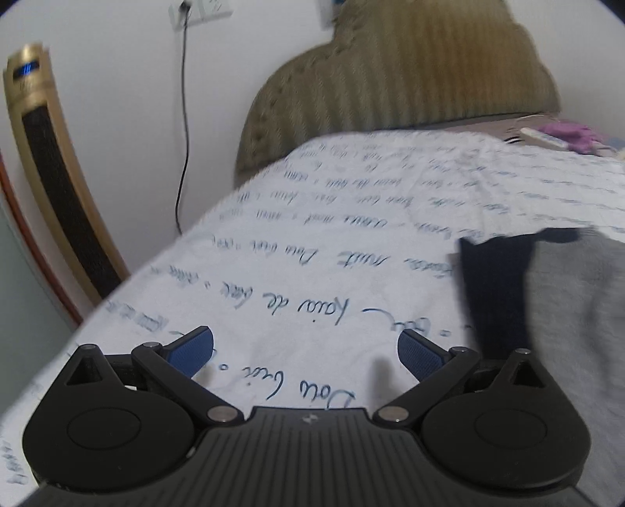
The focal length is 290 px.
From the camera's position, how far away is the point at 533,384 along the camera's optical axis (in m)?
0.07

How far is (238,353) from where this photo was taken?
0.635ft

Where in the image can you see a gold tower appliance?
(51, 176)

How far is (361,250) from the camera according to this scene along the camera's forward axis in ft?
0.90

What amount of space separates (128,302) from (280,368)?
190 mm

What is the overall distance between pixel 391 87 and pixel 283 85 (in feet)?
1.22

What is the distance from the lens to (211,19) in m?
0.58

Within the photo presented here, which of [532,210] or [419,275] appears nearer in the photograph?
[419,275]

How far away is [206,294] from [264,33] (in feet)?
2.65

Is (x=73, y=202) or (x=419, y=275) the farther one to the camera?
(x=73, y=202)

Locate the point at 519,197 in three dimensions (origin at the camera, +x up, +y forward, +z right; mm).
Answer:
(85, 311, 285)

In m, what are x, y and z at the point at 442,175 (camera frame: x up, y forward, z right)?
(0.131, 0.399, 0.204)

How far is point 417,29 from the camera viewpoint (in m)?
0.74

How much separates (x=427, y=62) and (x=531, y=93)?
89.3 centimetres

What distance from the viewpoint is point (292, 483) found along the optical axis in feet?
0.14

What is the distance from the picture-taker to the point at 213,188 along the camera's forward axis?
808 millimetres

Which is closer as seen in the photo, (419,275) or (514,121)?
(419,275)

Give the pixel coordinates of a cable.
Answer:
(184,117)

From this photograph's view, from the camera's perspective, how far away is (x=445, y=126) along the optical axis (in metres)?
0.94
